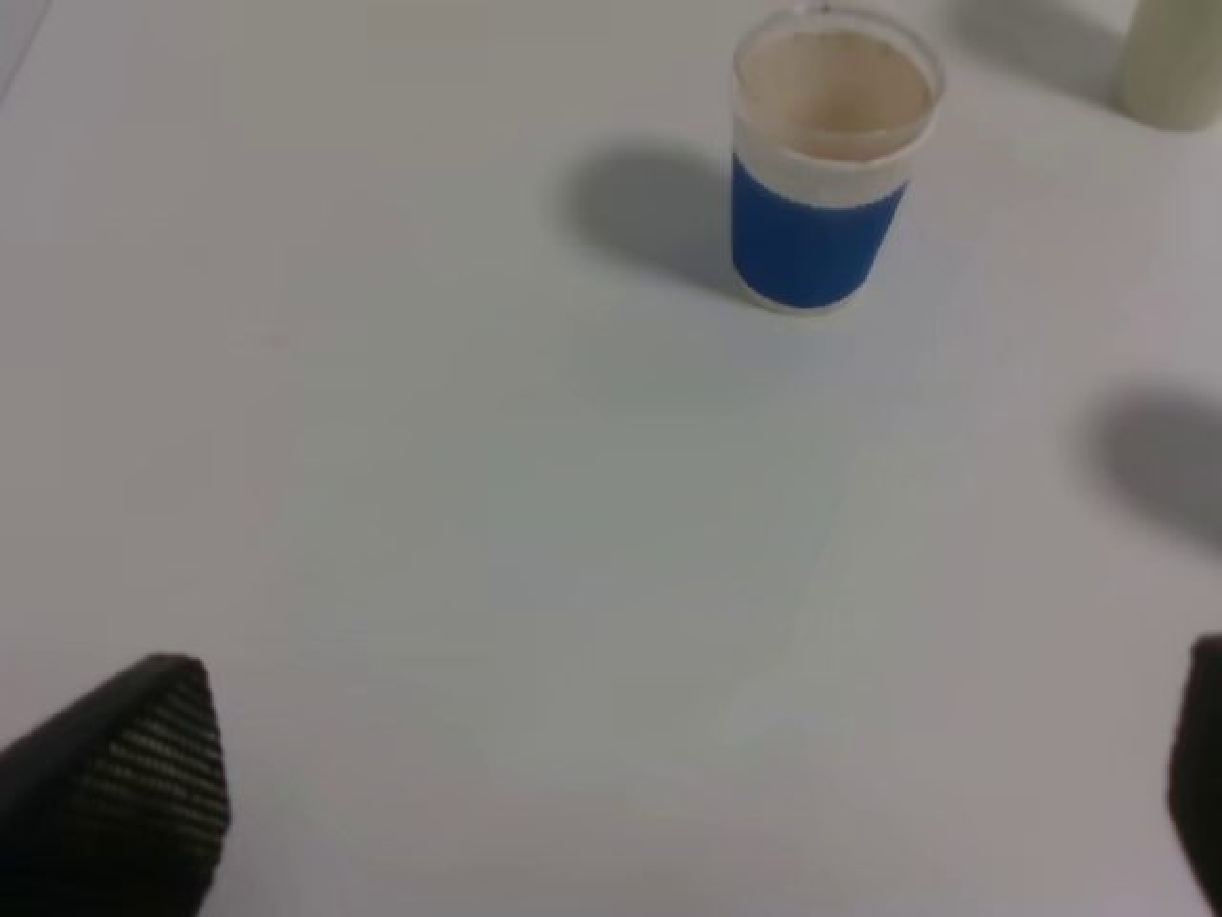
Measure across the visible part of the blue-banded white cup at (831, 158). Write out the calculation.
Actual size: about 5.5 cm
Opposite edges: (736, 158), (913, 158)
Size in pixels = 913 - 736 = 177 px
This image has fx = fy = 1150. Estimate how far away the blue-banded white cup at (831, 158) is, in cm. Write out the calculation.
Depth = focal length * actual size / size in pixels = 1150 * 5.5 / 177 = 35.7 cm
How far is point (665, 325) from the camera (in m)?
0.421
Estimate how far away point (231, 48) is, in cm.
50.3
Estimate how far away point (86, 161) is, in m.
0.461
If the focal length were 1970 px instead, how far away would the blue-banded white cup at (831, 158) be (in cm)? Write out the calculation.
Depth = focal length * actual size / size in pixels = 1970 * 5.5 / 177 = 61.2 cm
